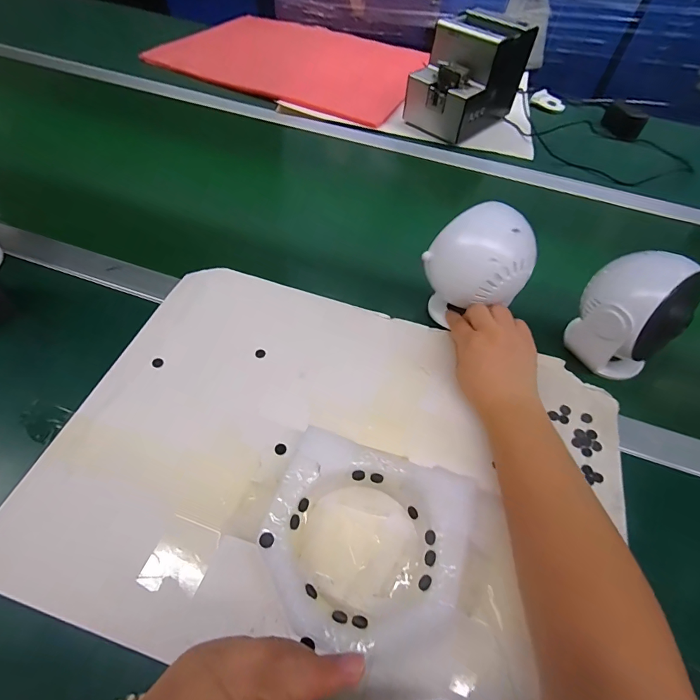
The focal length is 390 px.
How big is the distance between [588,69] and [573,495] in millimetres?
1026

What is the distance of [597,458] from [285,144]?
135.4cm

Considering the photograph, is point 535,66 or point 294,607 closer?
point 294,607

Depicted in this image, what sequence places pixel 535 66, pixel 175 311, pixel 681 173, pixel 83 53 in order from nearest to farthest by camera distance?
pixel 175 311 → pixel 681 173 → pixel 535 66 → pixel 83 53

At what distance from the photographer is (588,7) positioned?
806mm

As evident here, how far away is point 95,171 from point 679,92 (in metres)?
2.07

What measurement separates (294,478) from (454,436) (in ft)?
0.48

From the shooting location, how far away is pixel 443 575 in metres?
0.27

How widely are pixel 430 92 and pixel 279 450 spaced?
0.66 metres

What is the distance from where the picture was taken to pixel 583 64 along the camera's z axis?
34.48 inches

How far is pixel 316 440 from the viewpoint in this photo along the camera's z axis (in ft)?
1.04

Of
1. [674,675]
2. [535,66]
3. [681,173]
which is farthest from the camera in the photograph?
[535,66]

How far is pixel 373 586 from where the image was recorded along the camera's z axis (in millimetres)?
296

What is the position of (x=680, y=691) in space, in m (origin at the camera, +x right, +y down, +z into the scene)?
(0.171, 0.177, 0.200)

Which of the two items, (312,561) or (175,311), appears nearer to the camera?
(312,561)

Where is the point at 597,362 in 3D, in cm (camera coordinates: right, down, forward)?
(26.5, 1.3, 41.4)

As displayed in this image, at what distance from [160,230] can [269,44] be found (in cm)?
138.9

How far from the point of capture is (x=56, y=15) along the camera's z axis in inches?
43.34

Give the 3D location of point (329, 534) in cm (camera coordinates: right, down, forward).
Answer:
(-1.7, 14.9, 31.2)

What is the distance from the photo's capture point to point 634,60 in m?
0.86

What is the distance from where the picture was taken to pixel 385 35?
3.160 ft

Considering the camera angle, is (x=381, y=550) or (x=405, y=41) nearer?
(x=381, y=550)

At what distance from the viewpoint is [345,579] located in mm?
298
